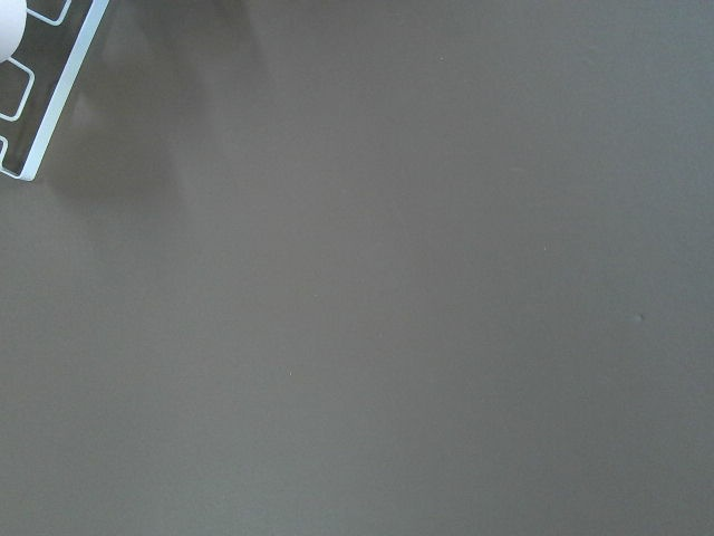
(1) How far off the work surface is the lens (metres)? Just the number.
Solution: 0.395
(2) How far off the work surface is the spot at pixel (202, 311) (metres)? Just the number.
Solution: 0.000
